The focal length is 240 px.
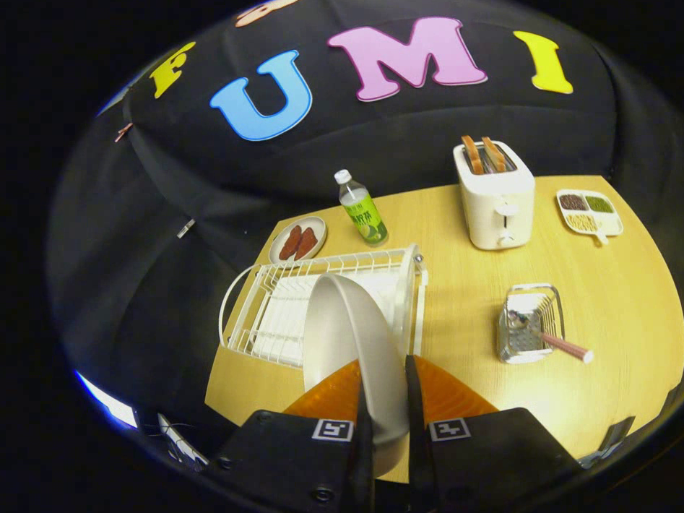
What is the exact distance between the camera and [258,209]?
35.79 inches

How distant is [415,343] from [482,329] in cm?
10.9

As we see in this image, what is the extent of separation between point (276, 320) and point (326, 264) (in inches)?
7.43

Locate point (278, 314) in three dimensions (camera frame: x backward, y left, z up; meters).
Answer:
(-0.526, 0.153, -0.151)

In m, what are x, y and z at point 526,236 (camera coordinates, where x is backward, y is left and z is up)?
(-0.326, -0.324, 0.046)

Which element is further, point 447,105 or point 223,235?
point 223,235

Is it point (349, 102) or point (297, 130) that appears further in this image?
point (297, 130)

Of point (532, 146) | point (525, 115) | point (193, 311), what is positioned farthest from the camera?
point (193, 311)

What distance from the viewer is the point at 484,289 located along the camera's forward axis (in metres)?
0.339

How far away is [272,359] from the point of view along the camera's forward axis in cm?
45.1

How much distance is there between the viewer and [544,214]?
1.188ft

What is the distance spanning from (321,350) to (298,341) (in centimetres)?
23.5

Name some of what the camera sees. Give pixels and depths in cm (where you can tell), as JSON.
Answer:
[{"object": "dish", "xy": [298, 239], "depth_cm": 68.3}, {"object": "toaster", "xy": [495, 199], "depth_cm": 29.3}, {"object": "plate", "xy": [347, 335]}, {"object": "rack", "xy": [286, 314], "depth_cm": 51.4}, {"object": "tray", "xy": [589, 212], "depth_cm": 27.8}, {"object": "tabletop", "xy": [618, 307]}]

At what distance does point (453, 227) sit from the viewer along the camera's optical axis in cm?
46.4

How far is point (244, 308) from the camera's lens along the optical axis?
0.508m

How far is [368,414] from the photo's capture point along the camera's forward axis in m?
0.077

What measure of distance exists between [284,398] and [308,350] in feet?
0.852

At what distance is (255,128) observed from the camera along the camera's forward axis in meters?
0.596
